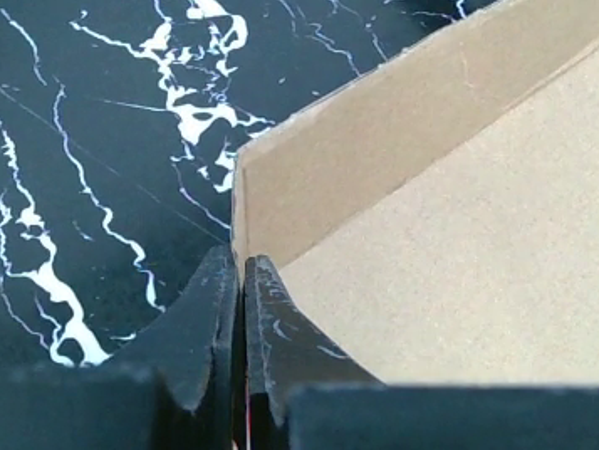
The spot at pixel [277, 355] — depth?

~8.5 cm

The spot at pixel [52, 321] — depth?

~27.9 cm

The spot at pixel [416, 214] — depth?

~24.4 cm

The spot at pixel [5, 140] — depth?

~30.4 cm

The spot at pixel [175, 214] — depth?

~29.7 cm

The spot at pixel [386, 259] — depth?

~23.6 cm

